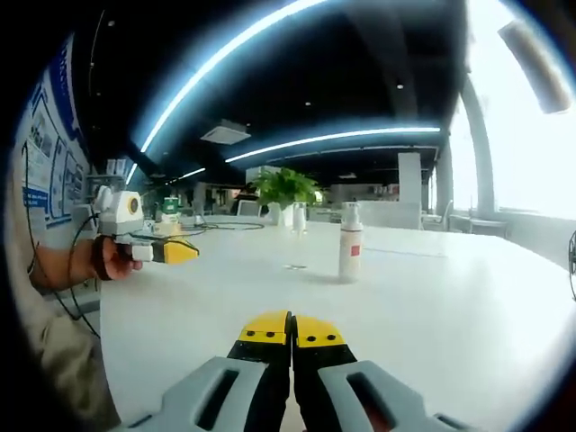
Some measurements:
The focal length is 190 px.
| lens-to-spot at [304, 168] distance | 5.3 m |
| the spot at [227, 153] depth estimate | 4.7 m |
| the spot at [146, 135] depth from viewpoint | 3.1 m |
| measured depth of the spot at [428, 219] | 2.4 m |
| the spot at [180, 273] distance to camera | 0.3 m |
